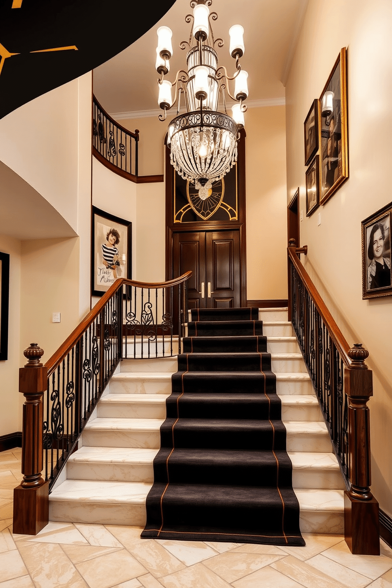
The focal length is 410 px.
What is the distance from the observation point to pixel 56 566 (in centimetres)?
227

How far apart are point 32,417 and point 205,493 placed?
129 cm

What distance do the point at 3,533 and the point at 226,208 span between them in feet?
18.3

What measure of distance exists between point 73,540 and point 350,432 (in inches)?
73.0

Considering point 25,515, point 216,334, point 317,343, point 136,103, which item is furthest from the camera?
point 136,103

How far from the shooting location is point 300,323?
4.44m

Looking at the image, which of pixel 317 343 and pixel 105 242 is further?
pixel 105 242

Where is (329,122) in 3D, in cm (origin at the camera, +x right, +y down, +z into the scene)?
(126, -162, 383)

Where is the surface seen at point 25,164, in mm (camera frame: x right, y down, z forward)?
(-1464, -1114, 3500)

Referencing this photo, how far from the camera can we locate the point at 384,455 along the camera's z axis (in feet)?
8.55

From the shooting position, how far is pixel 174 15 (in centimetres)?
526

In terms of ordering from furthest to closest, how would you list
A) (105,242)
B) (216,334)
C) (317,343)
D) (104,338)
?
(105,242) > (216,334) > (104,338) > (317,343)

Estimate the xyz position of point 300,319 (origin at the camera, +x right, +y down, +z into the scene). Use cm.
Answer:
(115, 28, 447)

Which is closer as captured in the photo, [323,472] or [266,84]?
[323,472]

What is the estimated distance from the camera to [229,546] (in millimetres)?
2473

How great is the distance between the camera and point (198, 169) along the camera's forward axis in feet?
12.3

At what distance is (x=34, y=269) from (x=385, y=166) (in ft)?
12.6

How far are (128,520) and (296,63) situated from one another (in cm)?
589

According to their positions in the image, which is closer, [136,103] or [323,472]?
[323,472]

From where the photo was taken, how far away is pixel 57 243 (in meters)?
4.67

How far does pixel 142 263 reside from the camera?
7086 mm

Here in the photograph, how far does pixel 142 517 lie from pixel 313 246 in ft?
10.7

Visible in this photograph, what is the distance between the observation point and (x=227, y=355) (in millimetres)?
4203
